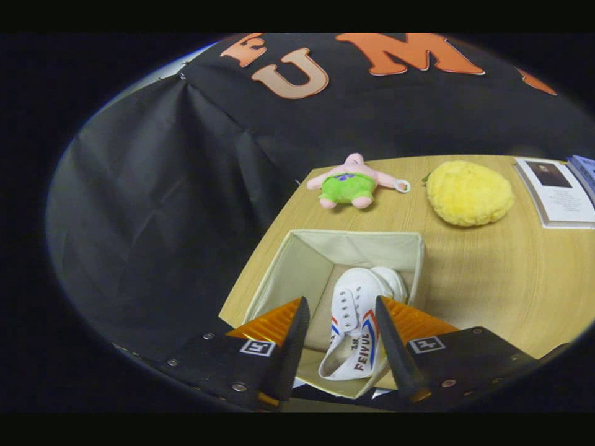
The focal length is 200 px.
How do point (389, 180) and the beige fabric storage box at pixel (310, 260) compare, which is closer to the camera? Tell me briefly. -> That's the beige fabric storage box at pixel (310, 260).
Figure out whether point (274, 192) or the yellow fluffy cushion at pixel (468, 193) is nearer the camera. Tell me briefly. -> It looks like the yellow fluffy cushion at pixel (468, 193) is nearer.
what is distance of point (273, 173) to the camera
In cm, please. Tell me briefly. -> 112.7 cm.
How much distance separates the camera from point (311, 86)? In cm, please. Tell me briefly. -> Point (311, 86) sits about 55.5 cm away.
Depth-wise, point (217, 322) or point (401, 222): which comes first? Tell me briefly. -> That's point (401, 222).
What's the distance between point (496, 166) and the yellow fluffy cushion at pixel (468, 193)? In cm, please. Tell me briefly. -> Just about 26.2 cm.
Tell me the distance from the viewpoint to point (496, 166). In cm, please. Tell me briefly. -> Maybe 31.0 cm.
